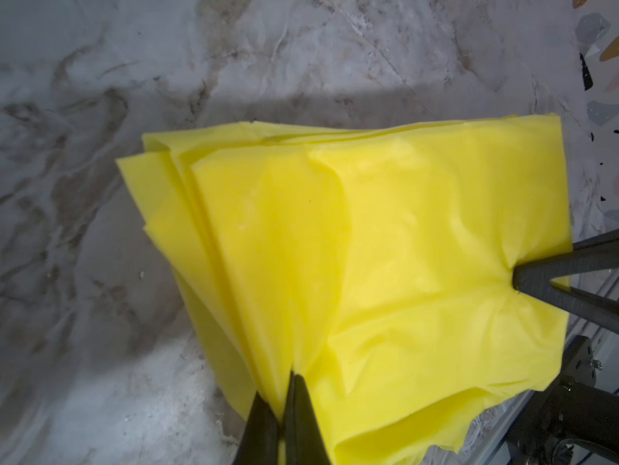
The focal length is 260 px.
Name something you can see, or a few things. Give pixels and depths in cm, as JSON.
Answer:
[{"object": "raincoat", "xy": [378, 249], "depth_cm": 14.1}]

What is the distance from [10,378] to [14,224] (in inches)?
2.36

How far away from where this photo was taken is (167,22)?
5.05 inches

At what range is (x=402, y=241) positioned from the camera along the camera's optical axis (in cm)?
14.6

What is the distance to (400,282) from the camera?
0.487 feet

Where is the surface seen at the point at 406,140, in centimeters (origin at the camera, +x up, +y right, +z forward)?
(4.3, 4.8, 13.8)

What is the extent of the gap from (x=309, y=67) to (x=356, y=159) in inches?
3.24

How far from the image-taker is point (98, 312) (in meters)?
0.110

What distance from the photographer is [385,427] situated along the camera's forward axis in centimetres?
15.4

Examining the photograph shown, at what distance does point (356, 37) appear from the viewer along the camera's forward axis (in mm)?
194

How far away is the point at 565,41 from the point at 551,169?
325 millimetres

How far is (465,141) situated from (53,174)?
202 mm

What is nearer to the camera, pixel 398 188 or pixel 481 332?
pixel 398 188

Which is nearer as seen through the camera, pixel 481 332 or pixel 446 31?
pixel 481 332

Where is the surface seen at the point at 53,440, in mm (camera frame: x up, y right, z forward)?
(-85, -112, 100)

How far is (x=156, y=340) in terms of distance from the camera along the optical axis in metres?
0.123

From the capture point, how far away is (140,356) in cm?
11.9

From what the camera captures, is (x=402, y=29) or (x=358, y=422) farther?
(x=402, y=29)
